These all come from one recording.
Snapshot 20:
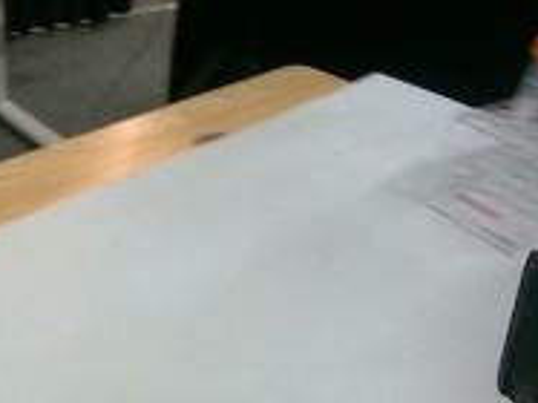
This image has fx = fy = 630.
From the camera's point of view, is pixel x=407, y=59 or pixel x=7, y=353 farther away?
That would be pixel x=407, y=59.
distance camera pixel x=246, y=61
Its depth is about 1.67 m.
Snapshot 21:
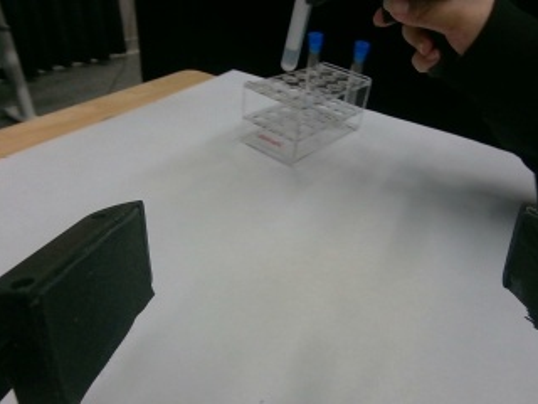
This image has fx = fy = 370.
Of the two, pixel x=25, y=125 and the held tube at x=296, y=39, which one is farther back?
That would be pixel x=25, y=125.
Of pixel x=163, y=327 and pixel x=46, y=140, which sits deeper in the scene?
Pixel x=46, y=140.
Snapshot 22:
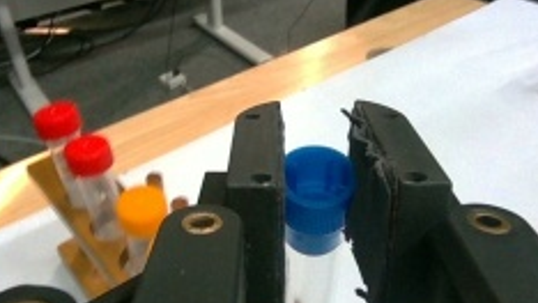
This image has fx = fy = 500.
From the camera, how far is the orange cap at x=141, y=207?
Looks like 0.21 m.
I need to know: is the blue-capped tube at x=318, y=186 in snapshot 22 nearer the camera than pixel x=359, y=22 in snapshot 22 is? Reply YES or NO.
YES
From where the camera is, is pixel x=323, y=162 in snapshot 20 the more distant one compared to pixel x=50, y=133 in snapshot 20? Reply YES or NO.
NO
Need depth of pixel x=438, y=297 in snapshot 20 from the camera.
Its depth is about 0.41 m.
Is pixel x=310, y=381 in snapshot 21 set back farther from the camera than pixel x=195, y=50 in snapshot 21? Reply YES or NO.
NO
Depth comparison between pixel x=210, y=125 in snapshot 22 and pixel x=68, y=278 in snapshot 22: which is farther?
The farther one is pixel x=210, y=125 in snapshot 22.
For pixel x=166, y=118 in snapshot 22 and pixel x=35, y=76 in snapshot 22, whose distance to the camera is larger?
Pixel x=35, y=76 in snapshot 22 is deeper.
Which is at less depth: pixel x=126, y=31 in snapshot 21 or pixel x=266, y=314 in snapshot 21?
Closer: pixel x=266, y=314 in snapshot 21
